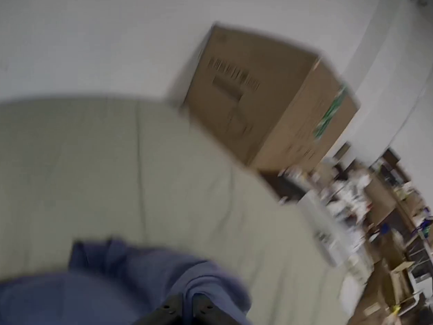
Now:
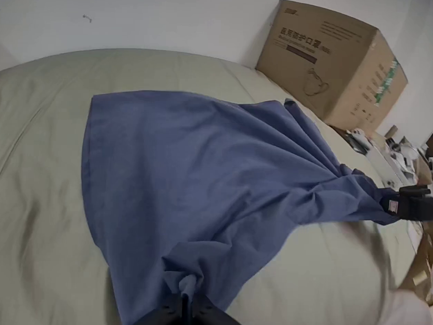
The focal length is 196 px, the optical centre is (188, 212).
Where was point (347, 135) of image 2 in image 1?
[278, 179]
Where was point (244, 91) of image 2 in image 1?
[134, 156]
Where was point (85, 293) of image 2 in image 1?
out of view
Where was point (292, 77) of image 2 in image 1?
[216, 115]
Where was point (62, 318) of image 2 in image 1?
out of view
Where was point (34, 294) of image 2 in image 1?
out of view
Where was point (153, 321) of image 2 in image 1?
on the gripper
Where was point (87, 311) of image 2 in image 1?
out of view
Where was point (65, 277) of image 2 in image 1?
out of view
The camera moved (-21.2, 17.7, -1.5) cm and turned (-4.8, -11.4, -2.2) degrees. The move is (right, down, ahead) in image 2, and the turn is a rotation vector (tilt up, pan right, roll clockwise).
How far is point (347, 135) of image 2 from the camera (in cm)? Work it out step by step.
Match in image 1: (278, 179)
Lens distortion: too large to triangulate
Depth by eye ≈ 63.9 cm
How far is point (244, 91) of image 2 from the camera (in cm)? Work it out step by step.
Match in image 1: (134, 156)
Lens distortion: too large to triangulate
Depth by eye ≈ 51.3 cm
